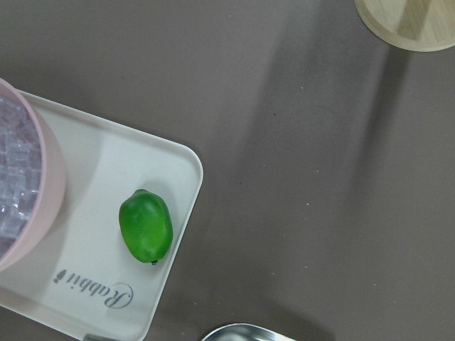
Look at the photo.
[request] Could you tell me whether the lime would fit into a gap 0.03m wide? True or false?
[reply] False
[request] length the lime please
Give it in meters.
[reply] ~0.075m
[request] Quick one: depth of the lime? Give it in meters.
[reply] ~0.311m
